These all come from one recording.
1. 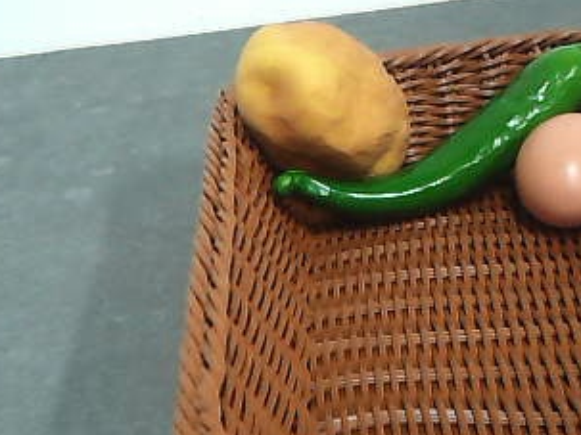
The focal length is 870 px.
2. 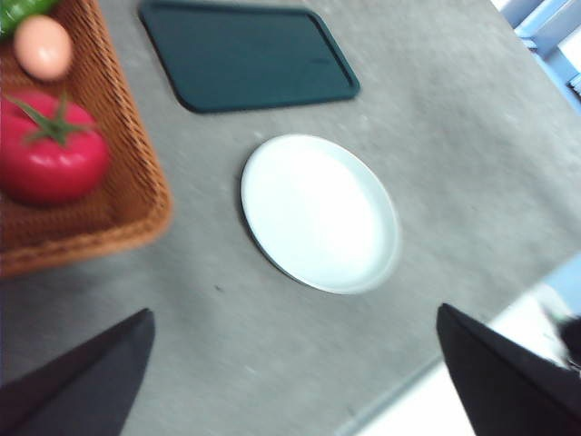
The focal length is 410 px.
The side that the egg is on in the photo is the left.
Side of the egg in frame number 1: right.
